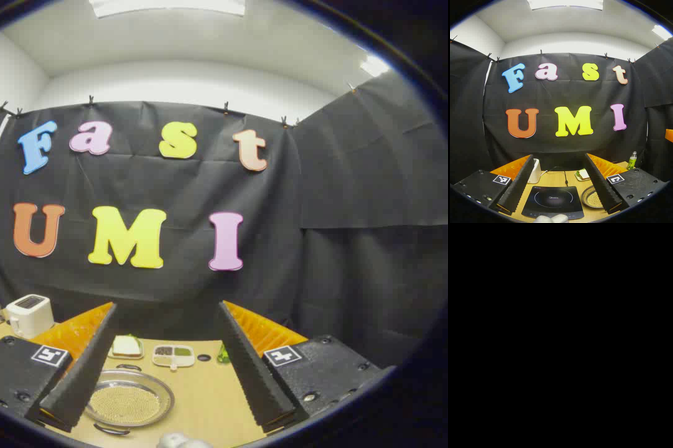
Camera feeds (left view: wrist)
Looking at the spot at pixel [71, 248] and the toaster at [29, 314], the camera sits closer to the toaster at [29, 314].
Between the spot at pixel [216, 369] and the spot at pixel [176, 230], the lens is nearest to the spot at pixel [216, 369].
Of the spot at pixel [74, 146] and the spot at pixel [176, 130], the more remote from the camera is the spot at pixel [176, 130].
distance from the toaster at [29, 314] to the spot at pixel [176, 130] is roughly 124 cm
